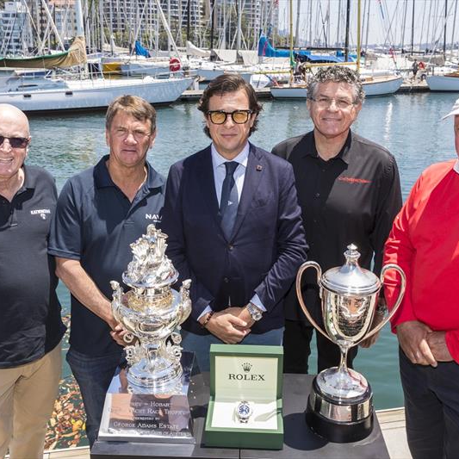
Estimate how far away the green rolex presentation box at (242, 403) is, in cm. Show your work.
Edges: (240, 344), (240, 448)
True size: about 36.8 cm
Apparent size = 448 - 344 = 104 px
Focal length: about 520 px
Depth = focal length * true size / apparent size = 520 * 36.8 / 104 = 184.0 cm
